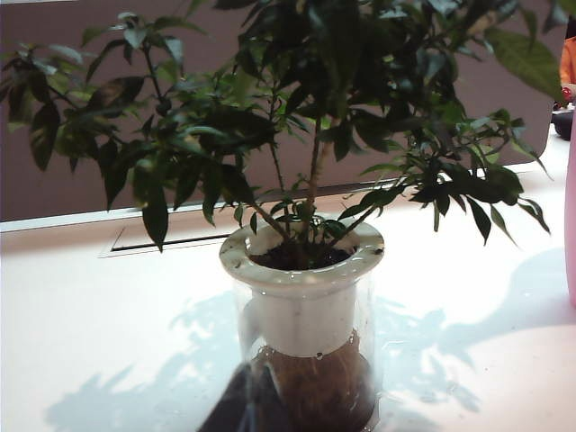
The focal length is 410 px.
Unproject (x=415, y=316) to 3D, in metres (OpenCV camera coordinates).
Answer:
(0.122, 0.101, 0.416)

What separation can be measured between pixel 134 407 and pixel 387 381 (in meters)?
0.207

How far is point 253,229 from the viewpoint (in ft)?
0.963

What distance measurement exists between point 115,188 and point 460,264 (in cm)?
43.3

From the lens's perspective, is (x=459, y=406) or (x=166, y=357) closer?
(x=459, y=406)

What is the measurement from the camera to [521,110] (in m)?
0.758

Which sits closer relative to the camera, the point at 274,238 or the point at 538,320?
the point at 274,238

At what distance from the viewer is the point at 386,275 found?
49.4 cm

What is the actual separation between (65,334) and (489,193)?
16.68 inches

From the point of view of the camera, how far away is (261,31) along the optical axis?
6.09 inches

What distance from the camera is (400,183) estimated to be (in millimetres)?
257

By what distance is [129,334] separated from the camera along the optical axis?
0.421 meters

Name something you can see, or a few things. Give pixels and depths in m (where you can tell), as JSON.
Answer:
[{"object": "potted plant", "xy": [306, 298], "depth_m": 0.242}, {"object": "watering can", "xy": [571, 226]}]

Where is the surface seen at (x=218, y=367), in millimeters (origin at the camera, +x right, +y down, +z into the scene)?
(-69, 135, 368)

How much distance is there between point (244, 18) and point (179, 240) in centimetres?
35.3

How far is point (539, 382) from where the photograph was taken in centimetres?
32.7

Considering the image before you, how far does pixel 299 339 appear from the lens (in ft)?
0.864

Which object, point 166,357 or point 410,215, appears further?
point 410,215
